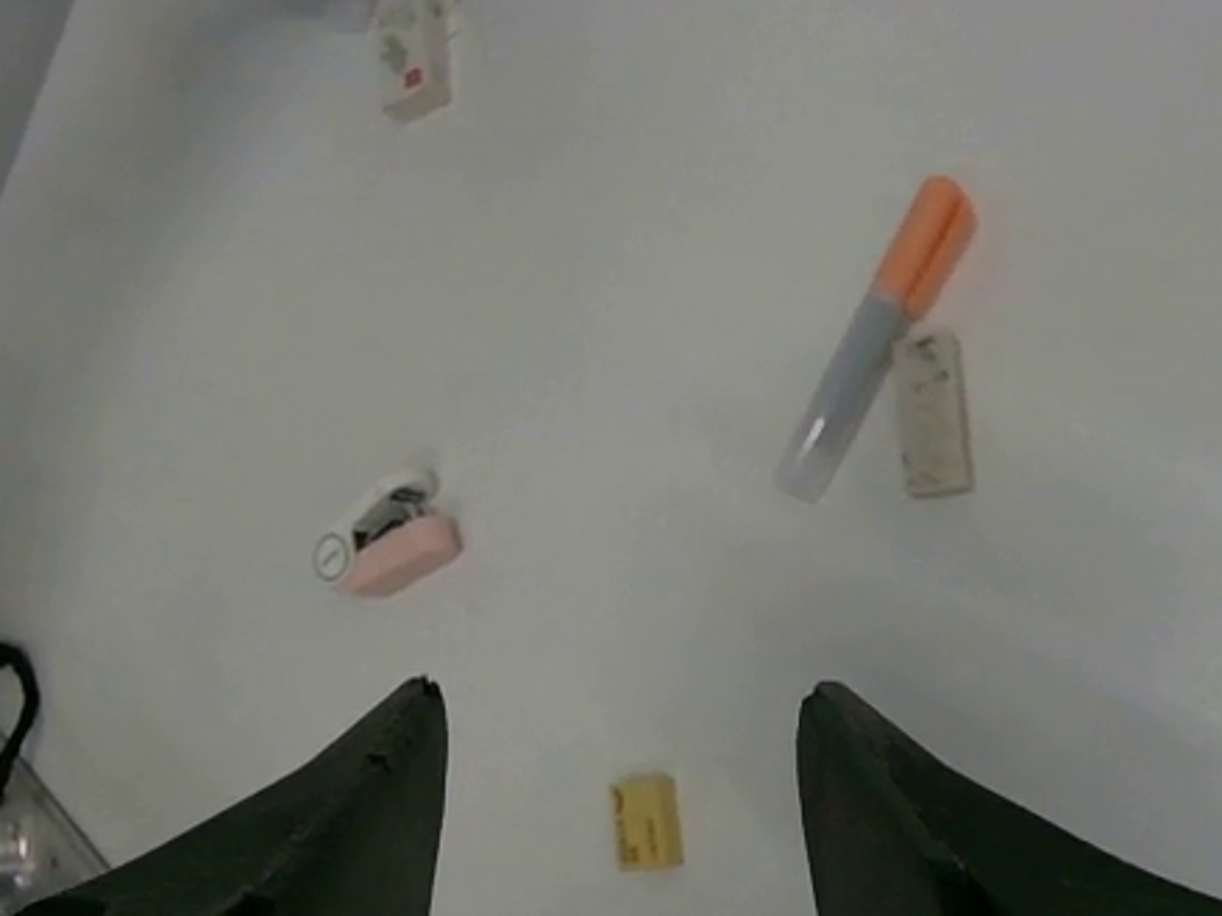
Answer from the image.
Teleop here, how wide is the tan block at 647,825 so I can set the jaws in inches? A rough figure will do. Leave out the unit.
1
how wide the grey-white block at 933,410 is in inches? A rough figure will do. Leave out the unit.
1
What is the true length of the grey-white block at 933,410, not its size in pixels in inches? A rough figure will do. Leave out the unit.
2
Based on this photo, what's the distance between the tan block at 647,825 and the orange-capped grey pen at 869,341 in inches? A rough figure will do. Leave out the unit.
7
